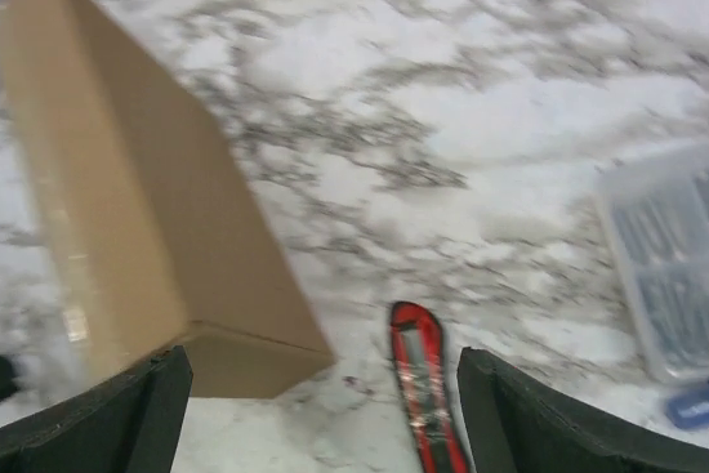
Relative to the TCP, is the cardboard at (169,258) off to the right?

no

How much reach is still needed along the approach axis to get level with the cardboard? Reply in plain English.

About 8.1 centimetres, forward only.

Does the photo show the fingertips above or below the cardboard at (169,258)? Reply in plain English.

The fingertips appear below the cardboard at (169,258) in the photo.

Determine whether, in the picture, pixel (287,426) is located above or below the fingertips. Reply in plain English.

In the picture, pixel (287,426) is below the fingertips.

